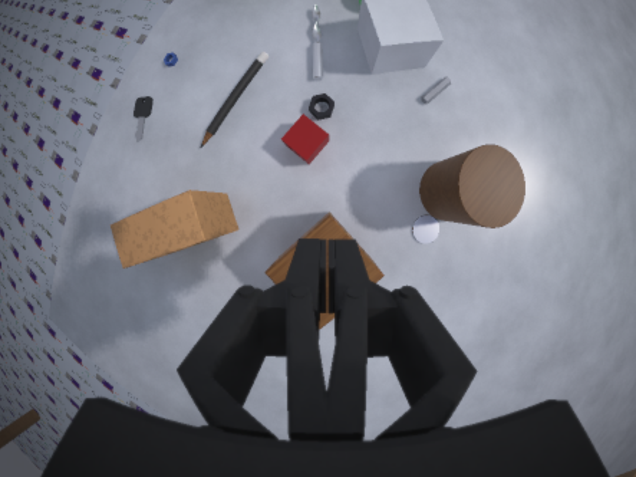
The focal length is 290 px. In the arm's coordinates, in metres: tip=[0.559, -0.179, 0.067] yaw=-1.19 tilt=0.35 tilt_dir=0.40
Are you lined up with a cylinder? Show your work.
Cylinder: pixel (475, 187)
Spot straight below the gripper: (328, 242)
Error right in the picture ≈ 0.090 m
Error up in the picture ≈ 0.034 m
Picture right, in the arm's axes = (cos(yaw), sin(yaw)) = (cos(-1.19), sin(-1.19)) = (0.372, -0.928)
Picture up, in the arm's axes = (-sin(yaw), cos(yaw)) = (0.928, 0.372)
Move = error right × picture right + error up × picture up = 0.090 × (0.372, -0.928) + 0.034 × (0.928, 0.372) = (0.065, -0.071) m
Goal = tip + move = (0.559, -0.179) + (0.065, -0.071) = (0.624, -0.250) m
Distance to move = √(0.065² + (-0.071)²) = 0.096 m
Lined up (within 0.02 m)? 0.096 ≥ 0.02, so no
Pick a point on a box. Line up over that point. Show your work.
Box: pixel (172, 226)
Spot straight below the gripper: (328, 242)
Error right in the picture ≈ -0.099 m
Error up in the picture ≈ 0.008 m
Picture right, in the arm's axes = (cos(yaw), sin(yaw)) = (cos(-1.19), sin(-1.19)) = (0.372, -0.928)
Picture up, in the arm's axes = (-sin(yaw), cos(yaw)) = (0.928, 0.372)
Move = error right × picture right + error up × picture up = -0.099 × (0.372, -0.928) + 0.008 × (0.928, 0.372) = (-0.029, 0.095) m
Goal = tip + move = (0.559, -0.179) + (-0.029, 0.095) = (0.530, -0.084) m
Distance to move = √((-0.029)² + 0.095²) = 0.099 m
Already lined up (within 0.02 m)? 0.099 ≥ 0.02, so no
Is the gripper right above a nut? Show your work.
Nut: pixel (320, 99)
Spot straight below the gripper: (328, 242)
Error right in the picture ≈ -0.007 m
Error up in the picture ≈ 0.112 m
Picture right, in the arm's axes = (cos(yaw), sin(yaw)) = (cos(-1.19), sin(-1.19)) = (0.372, -0.928)
Picture up, in the arm's axes = (-sin(yaw), cos(yaw)) = (0.928, 0.372)
Move = error right × picture right + error up × picture up = -0.007 × (0.372, -0.928) + 0.112 × (0.928, 0.372) = (0.101, 0.048) m
Goal = tip + move = (0.559, -0.179) + (0.101, 0.048) = (0.660, -0.131) m
Distance to move = √(0.101² + 0.048²) = 0.112 m
Lined up (within 0.02 m)? 0.112 ≥ 0.02, so no
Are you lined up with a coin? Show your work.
Coin: pixel (425, 229)
Spot straight below the gripper: (328, 242)
Error right in the picture ≈ 0.083 m
Error up in the picture ≈ 0.002 m
Picture right, in the arm's axes = (cos(yaw), sin(yaw)) = (cos(-1.19), sin(-1.19)) = (0.372, -0.928)
Picture up, in the arm's axes = (-sin(yaw), cos(yaw)) = (0.928, 0.372)
Move = error right × picture right + error up × picture up = 0.083 × (0.372, -0.928) + 0.002 × (0.928, 0.372) = (0.033, -0.076) m
Goal = tip + move = (0.559, -0.179) + (0.033, -0.076) = (0.592, -0.255) m
Distance to move = √(0.033² + (-0.076)²) = 0.083 m
Lined up (within 0.02 m)? 0.083 ≥ 0.02, so no
